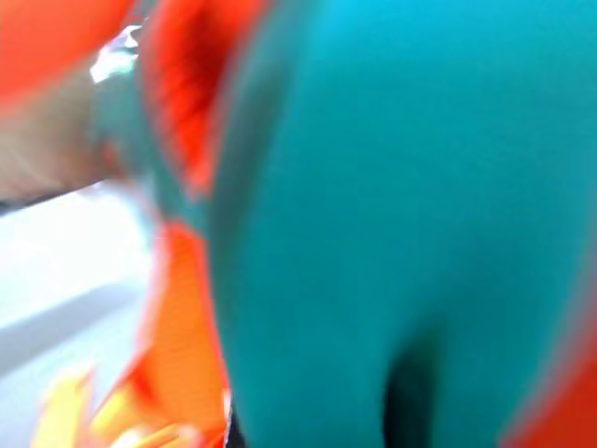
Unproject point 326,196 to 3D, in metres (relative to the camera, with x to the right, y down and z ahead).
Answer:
(0.005, -0.004, 0.057)

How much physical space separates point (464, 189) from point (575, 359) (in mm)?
43

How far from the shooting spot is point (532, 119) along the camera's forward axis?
0.050 m

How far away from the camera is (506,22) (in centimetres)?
5.2

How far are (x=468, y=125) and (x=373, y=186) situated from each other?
1.6cm

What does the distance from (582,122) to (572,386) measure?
51 millimetres

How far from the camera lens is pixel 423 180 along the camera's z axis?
0.179 ft

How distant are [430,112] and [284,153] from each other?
22mm

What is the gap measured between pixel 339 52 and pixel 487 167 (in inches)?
1.05

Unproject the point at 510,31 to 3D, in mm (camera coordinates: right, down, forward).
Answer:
(31, -28, 53)

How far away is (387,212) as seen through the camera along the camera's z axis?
5.6 cm

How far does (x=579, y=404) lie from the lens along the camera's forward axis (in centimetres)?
7.2

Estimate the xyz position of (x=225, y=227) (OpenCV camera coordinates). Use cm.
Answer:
(-1.2, 0.1, 6.3)

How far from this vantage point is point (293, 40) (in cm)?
5.8

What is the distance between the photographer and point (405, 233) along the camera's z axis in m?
0.056

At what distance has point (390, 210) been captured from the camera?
56 mm

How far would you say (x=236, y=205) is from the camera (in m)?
0.062

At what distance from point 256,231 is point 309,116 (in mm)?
20
